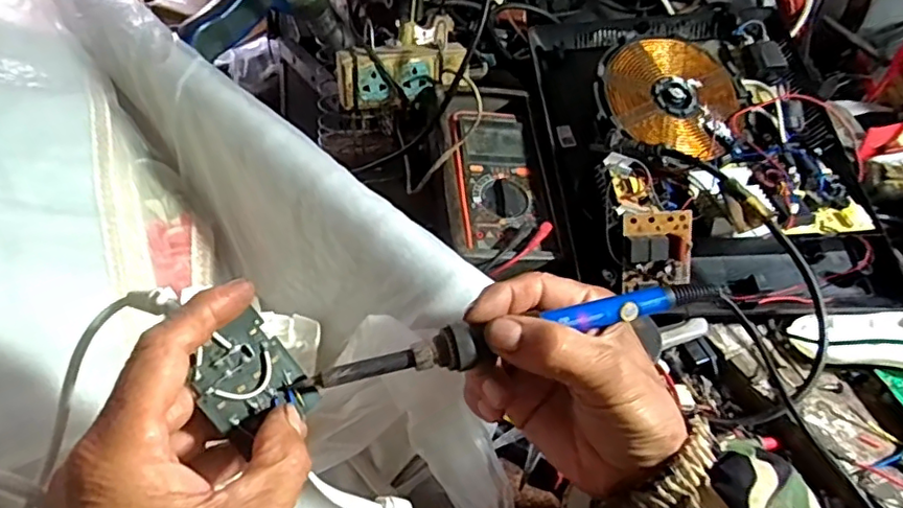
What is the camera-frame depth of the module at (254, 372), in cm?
26.6
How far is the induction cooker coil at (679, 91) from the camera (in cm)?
60.9
